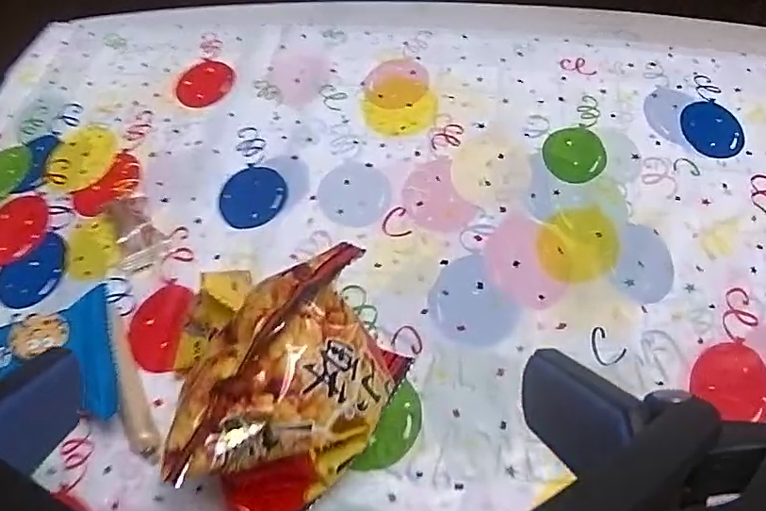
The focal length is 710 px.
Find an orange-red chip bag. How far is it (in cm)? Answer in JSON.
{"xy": [292, 380], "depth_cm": 22.2}
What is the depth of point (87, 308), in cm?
30.3
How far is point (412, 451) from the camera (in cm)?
27.1
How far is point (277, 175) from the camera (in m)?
0.391
